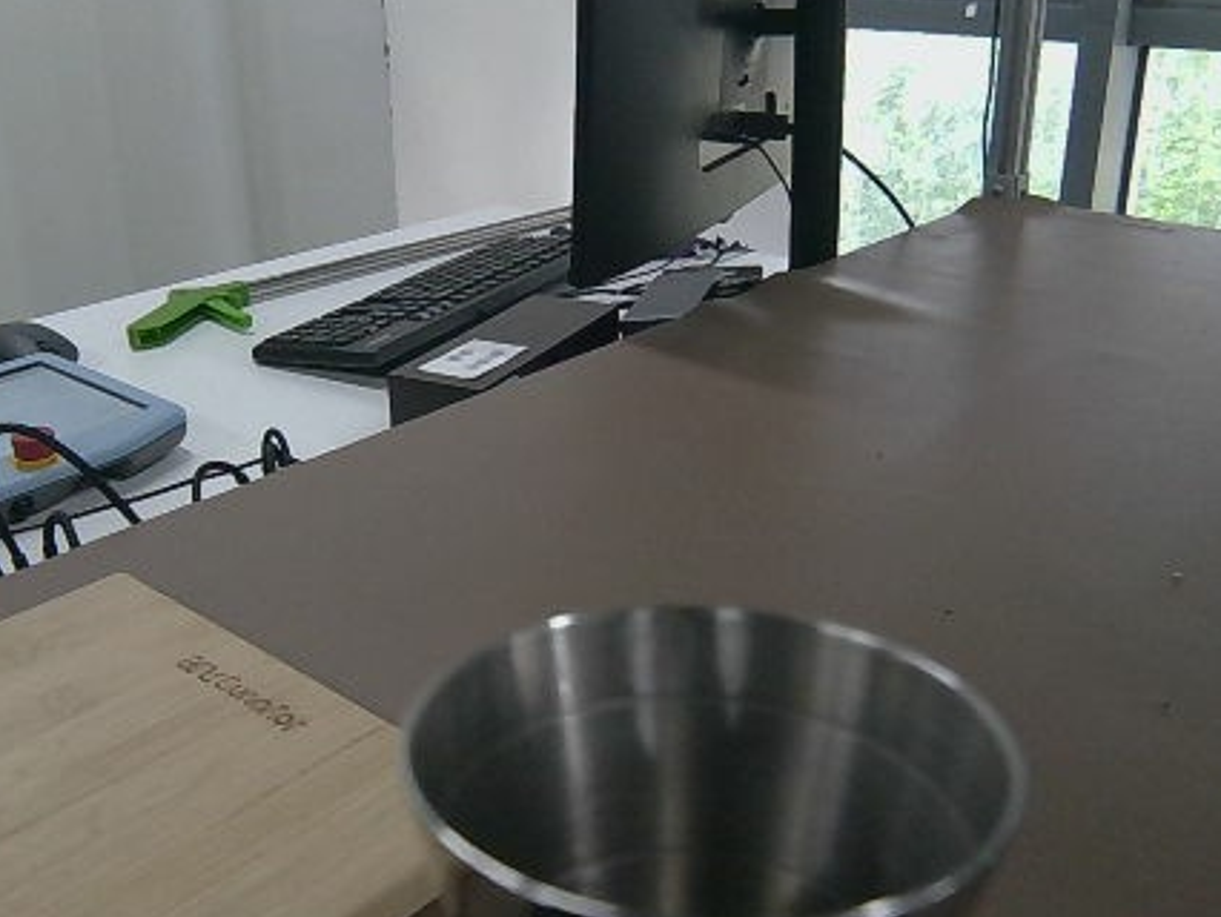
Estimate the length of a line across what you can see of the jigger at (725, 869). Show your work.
Real size ≈ 5.8 cm
Opposite edges: (442, 869), (990, 869)
Size in pixels = 990 − 442 = 548 px
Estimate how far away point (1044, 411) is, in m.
0.790
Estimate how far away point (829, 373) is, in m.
0.851
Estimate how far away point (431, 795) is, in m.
0.153
